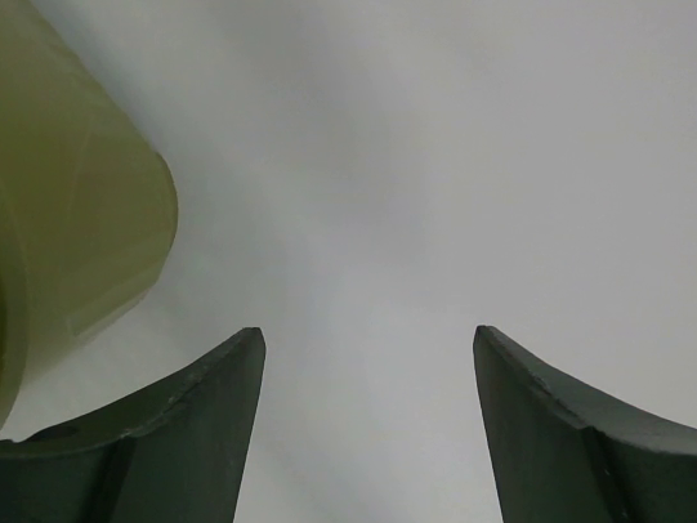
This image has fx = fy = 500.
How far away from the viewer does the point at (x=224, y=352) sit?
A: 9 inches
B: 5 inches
B

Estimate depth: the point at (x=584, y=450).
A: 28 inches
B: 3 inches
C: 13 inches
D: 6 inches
B

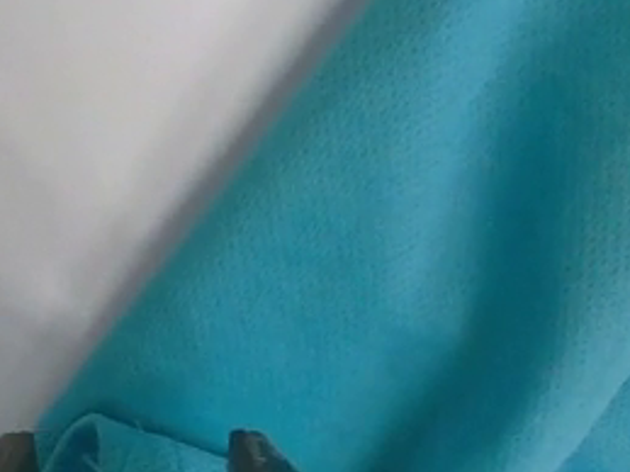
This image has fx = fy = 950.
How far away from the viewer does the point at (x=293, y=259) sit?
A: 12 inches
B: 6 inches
B

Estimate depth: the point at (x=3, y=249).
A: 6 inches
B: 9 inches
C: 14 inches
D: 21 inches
A

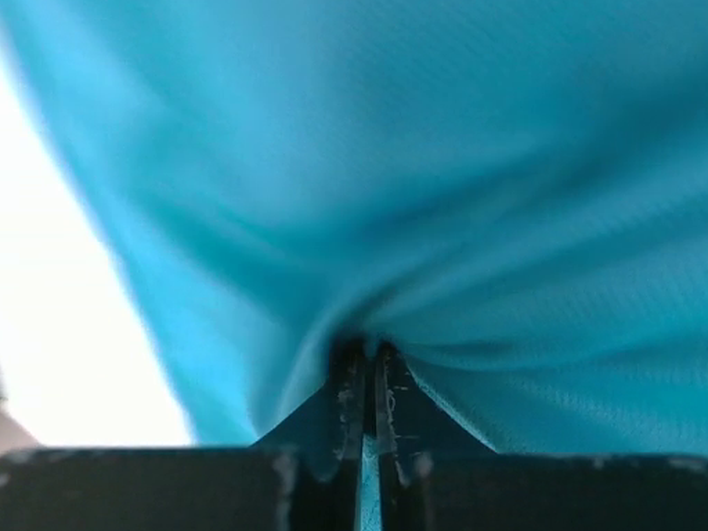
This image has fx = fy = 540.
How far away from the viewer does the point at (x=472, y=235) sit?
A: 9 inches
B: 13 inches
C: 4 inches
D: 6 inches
C

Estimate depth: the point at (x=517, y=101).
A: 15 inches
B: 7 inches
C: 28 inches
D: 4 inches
D

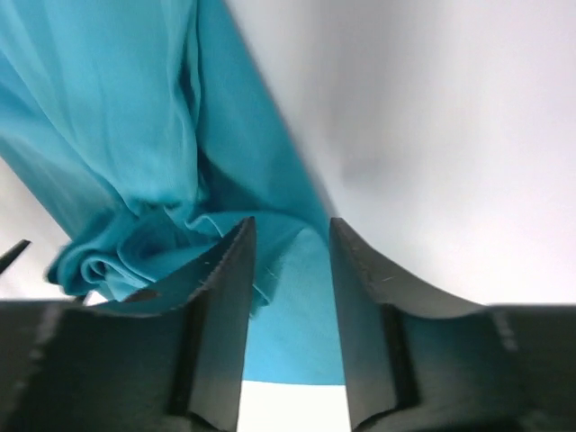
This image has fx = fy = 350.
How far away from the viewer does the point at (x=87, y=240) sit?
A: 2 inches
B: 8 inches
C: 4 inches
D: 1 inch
B

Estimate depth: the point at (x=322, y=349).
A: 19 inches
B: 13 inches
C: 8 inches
C

